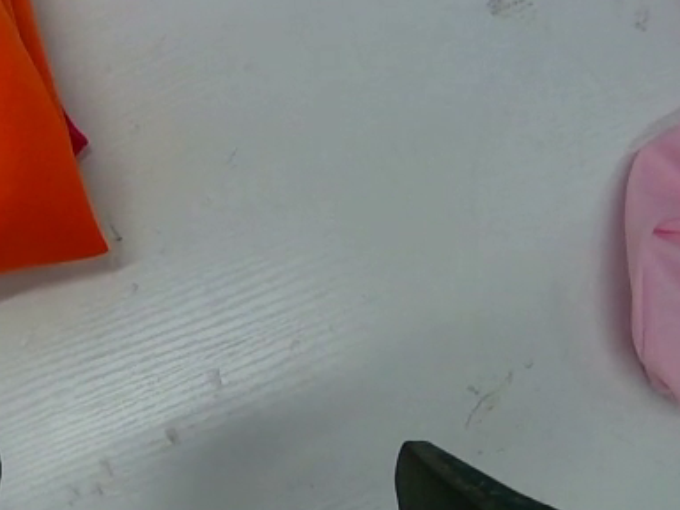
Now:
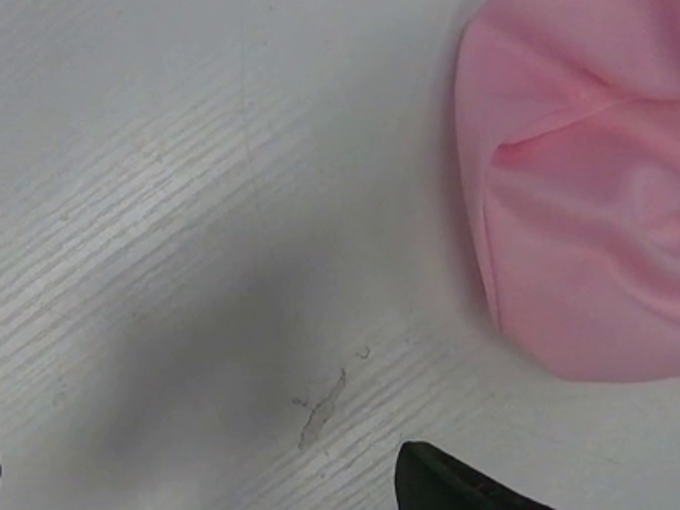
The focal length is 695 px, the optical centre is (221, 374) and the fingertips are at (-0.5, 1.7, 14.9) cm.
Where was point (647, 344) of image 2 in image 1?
out of view
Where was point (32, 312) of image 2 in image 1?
[291, 277]
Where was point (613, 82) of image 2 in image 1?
out of view
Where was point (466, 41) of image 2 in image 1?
[638, 160]
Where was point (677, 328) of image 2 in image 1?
out of view
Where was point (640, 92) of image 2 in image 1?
out of view
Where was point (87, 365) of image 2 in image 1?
[322, 325]
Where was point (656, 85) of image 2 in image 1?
out of view
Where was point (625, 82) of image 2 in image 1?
out of view
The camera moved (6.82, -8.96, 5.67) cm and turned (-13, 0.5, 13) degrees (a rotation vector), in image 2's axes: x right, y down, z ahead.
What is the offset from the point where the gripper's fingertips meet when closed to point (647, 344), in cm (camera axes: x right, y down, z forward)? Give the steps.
In image 1: out of view, so can't triangulate
Depth ≈ 19.4 cm
Right of the camera ≈ 12.1 cm
Down from the camera ≈ -0.8 cm
Offset = (right, down, depth) − fingertips = (12.1, -0.8, 19.4) − (-0.5, 1.7, 14.9) = (12.6, -2.5, 4.5) cm
Would closing now pinch that exact spot? no
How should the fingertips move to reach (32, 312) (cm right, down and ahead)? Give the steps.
In image 1: (291, 277)
Lens distortion: small
Without the rotation = (291, 277) rotated by (13, -0.5, -13) degrees = (245, 96)
Disparity in y = 96 − 312 = -216 px
Pixels from centre = 96 − 374 = -278 px
Depth = (focal length × move down − pixels from centre × move ahead) ÷ disparity = (695 × (-8.96) − (-278) × 5.67) ÷ (-216) = (-6227.2 − (-1576.26)) ÷ (-216) = -4650.94 ÷ (-216) = 21.5 cm
Right of the camera = (x − centre x) × depth ÷ focal length = (32 − 221) × 21.5 ÷ 695 = -5.8 cm
Down from the camera = (y − centre y) × depth ÷ focal length = (312 − 374) × 21.5 ÷ 695 = -1.9 cm
Offset = (right, down, depth) − fingertips = (-5.8, -1.9, 21.5) − (-0.5, 1.7, 14.9) = (-5.3, -3.6, 6.6) cm
Would closing now pinch that exact spot? no
